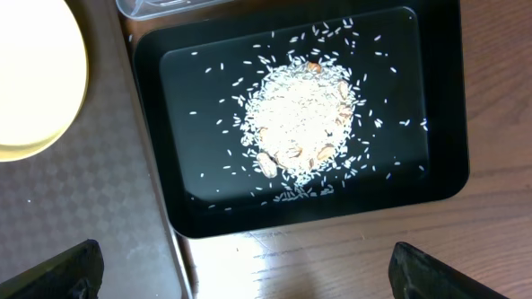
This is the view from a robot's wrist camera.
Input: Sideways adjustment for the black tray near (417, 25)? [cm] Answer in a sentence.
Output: The left/right gap between the gripper fingers and the black tray near (417, 25) measures 16.2 cm right.
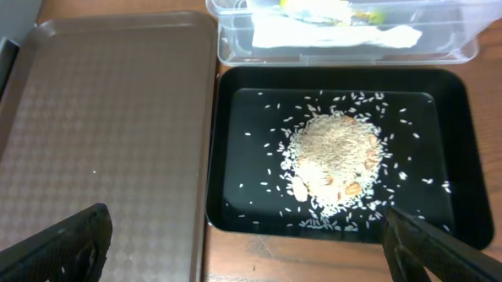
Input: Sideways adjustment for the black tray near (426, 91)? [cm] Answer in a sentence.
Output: The left/right gap between the gripper fingers and the black tray near (426, 91) measures 22.1 cm right.
